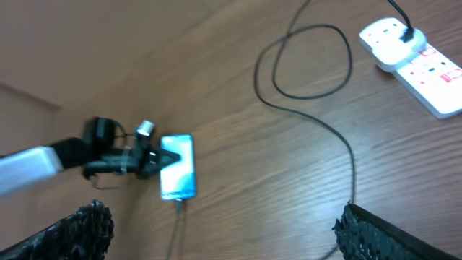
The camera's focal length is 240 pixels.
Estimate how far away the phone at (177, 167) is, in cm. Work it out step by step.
Actual span ≈ 15.6 cm
Endpoints: (176, 135), (178, 199)
Apparent span = √((178 - 176)² + (199 - 135)²) = 64 px
Distance = focal length · actual span / apparent span = 240 · 15.6 / 64 = 58.5 cm
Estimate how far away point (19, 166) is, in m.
0.39
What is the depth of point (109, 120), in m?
0.56
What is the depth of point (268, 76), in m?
0.55
